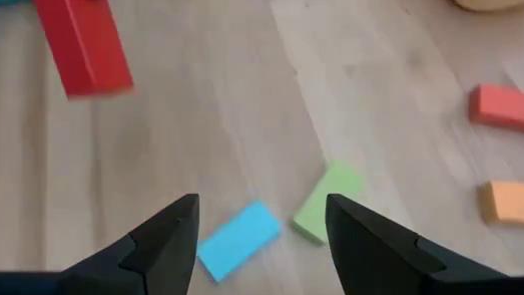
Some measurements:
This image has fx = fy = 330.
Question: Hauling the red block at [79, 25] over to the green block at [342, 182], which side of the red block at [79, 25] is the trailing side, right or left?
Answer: left

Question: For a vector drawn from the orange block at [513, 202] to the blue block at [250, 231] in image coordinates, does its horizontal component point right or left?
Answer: left

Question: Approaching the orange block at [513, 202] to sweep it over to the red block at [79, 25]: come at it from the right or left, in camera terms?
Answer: right

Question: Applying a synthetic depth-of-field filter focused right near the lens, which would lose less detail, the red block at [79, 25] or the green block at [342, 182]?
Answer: the red block

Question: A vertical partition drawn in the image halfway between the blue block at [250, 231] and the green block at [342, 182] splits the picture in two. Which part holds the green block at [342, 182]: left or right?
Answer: right

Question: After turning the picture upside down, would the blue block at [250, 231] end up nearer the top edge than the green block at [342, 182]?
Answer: yes

